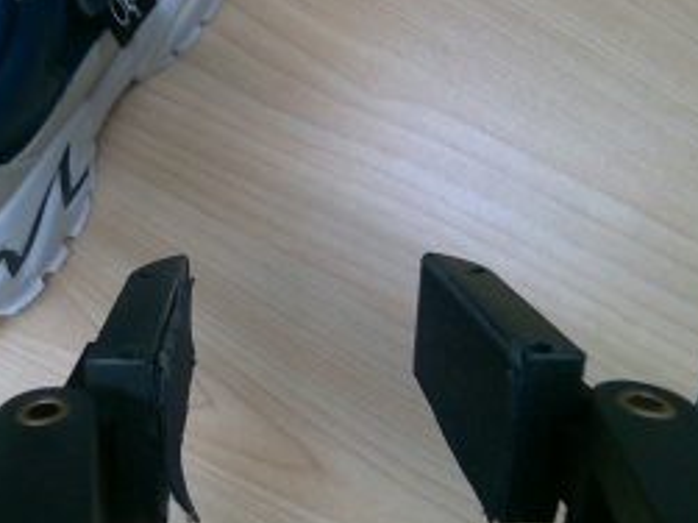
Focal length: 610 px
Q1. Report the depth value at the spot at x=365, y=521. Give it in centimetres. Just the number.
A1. 19.7

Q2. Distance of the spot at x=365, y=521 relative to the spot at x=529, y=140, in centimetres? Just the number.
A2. 14.3

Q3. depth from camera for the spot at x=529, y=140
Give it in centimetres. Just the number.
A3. 22.9

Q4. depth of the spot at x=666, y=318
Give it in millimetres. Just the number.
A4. 227

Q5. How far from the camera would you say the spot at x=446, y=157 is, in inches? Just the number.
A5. 8.7

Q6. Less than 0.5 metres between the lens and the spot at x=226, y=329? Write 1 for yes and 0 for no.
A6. 1

